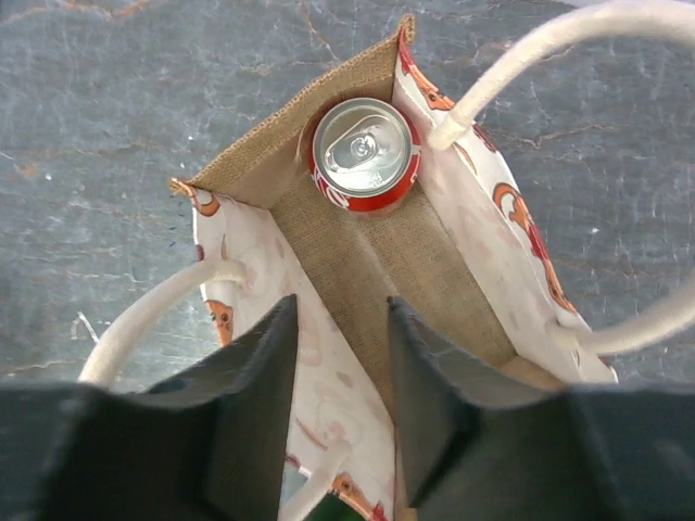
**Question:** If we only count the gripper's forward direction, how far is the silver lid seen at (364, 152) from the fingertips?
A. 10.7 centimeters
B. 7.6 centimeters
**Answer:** A

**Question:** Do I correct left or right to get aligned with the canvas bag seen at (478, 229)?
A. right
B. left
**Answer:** A

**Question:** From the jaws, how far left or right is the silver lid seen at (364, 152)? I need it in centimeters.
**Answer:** right by 1.1 centimeters

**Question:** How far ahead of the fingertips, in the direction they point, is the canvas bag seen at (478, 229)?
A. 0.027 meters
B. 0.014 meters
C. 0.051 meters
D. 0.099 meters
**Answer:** D

